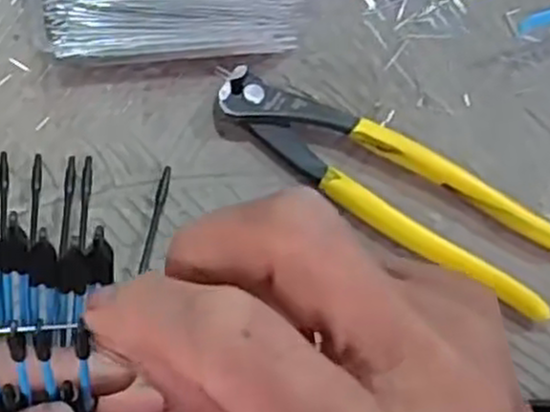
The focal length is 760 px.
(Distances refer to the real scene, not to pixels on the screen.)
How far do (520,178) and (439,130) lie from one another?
0.138ft

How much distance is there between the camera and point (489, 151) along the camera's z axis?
15.79 inches

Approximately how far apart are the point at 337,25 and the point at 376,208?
106 mm

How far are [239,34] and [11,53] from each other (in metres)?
0.117

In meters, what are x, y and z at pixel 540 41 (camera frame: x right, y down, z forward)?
(0.131, -0.087, 0.433)

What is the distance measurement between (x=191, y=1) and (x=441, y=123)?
5.35 inches

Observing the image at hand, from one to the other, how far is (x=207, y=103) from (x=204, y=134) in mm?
17

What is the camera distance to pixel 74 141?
1.143 ft

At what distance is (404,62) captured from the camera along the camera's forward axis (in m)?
0.410

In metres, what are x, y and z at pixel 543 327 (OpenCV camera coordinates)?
(0.108, 0.050, 0.368)

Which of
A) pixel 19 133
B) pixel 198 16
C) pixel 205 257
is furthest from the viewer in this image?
pixel 198 16

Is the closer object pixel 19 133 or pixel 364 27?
pixel 19 133

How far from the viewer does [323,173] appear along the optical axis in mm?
365

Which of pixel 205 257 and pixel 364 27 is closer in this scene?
pixel 205 257

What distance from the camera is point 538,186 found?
401 mm

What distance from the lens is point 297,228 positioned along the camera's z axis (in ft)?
0.502

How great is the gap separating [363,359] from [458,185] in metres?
0.230

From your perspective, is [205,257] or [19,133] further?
[19,133]

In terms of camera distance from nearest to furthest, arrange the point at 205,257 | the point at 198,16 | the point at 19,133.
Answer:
the point at 205,257, the point at 19,133, the point at 198,16

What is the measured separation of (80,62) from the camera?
36.6 cm

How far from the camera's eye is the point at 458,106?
0.406m

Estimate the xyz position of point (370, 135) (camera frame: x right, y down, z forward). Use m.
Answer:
(0.041, -0.034, 0.373)

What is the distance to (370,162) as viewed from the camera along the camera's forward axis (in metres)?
0.382
